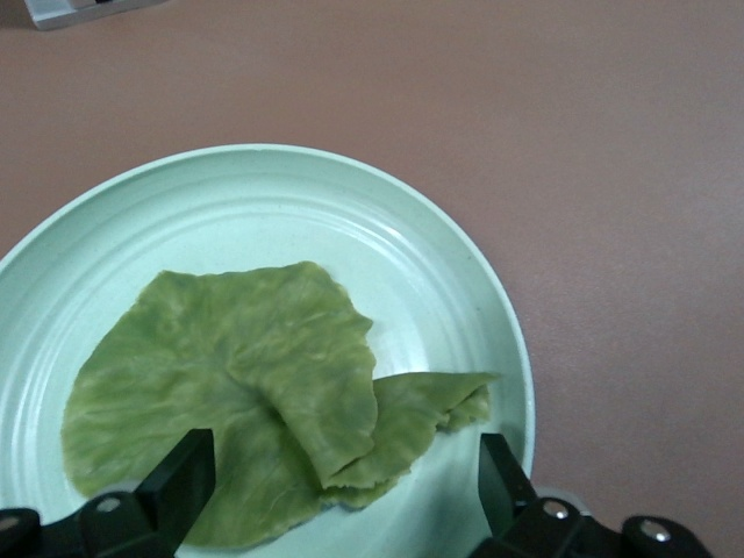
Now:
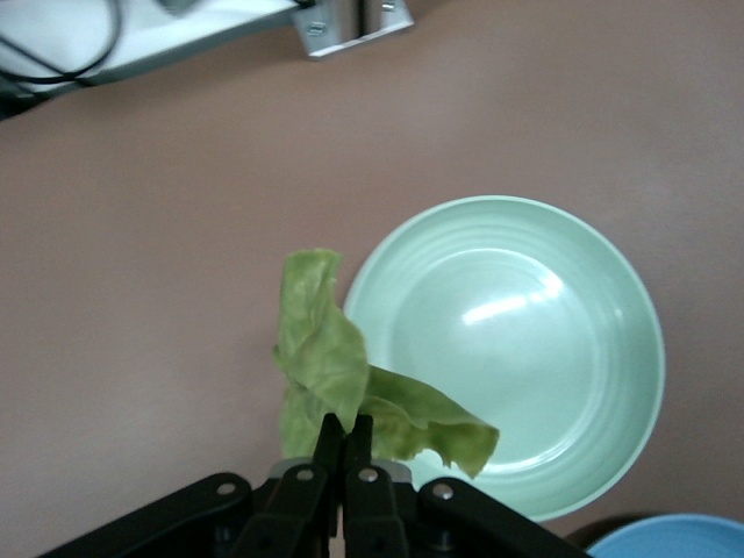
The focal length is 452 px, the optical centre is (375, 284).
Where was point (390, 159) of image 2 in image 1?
[133, 136]
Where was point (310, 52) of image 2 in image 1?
[33, 16]
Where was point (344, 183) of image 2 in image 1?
[59, 168]
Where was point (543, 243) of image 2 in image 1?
[350, 214]
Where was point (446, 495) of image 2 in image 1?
on the gripper
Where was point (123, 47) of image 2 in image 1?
out of view
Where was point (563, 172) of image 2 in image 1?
[382, 134]
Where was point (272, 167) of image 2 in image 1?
out of view
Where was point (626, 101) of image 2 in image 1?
[456, 56]
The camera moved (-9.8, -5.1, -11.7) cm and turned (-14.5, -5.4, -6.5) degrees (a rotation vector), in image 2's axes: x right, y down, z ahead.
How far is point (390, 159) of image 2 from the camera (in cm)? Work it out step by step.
Match in image 1: (133, 136)
Lens distortion: small
Without the rotation = (133, 136) rotated by (14.5, 5.4, 6.5) degrees = (184, -22)
Shift in x = 184 - 390 = -206 px
Pixels from centre = 184 - 375 = -191 px
Depth = (focal length * move right - pixels from centre * move ahead) / shift = (452 * (-9.8) - (-191) * (-11.7)) / (-206) = (-4429.6 - 2234.7) / (-206) = -6664.3 / (-206) = 32.4 cm
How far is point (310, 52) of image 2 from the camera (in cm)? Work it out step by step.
Match in image 1: (33, 16)
Lens distortion: small
Without the rotation = (33, 16) rotated by (14.5, 5.4, 6.5) degrees = (73, -187)
Shift in y = -187 - 52 = -239 px
Pixels from centre = -187 - 284 = -471 px
Depth = (focal length * move down - pixels from centre * move ahead) / shift = (452 * (-5.1) - (-471) * (-11.7)) / (-239) = (-2305.2 - 5510.7) / (-239) = -7815.9 / (-239) = 32.7 cm
